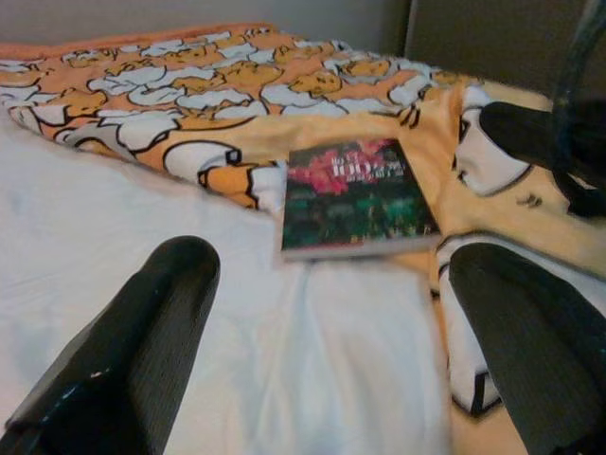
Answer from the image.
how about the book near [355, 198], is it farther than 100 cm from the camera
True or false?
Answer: False.
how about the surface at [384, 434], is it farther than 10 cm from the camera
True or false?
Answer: True.
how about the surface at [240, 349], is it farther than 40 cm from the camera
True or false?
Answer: False.
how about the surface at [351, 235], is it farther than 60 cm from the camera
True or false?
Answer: False.
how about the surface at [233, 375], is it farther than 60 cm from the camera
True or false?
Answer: False.
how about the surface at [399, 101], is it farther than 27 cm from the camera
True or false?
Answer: True.
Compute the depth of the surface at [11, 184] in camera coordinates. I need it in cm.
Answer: About 46.9 cm.
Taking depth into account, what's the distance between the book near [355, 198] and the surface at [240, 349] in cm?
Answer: About 18.8 cm.
